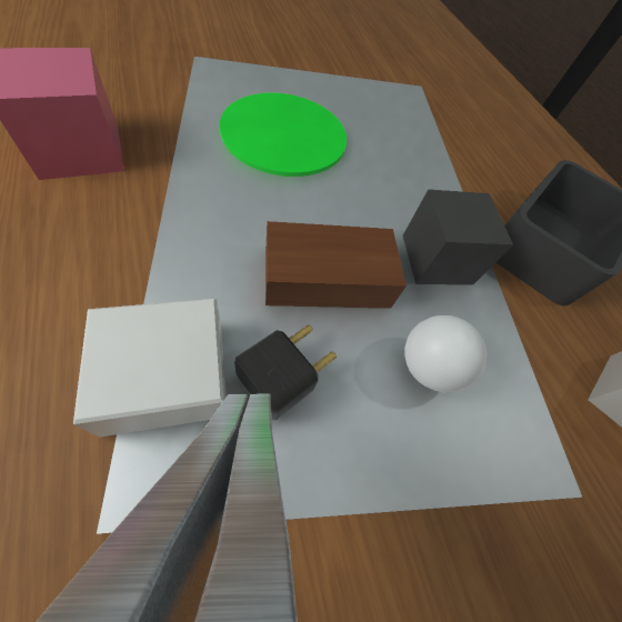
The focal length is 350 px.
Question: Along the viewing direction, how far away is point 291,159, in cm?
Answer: 26.3 cm

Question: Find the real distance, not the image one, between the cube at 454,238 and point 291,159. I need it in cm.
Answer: 14.0 cm

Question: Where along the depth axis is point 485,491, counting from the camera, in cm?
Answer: 16.9 cm

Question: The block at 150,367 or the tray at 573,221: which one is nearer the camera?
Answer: the block

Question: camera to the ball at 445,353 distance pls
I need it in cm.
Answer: 16.2 cm

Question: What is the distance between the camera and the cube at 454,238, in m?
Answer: 0.193 m

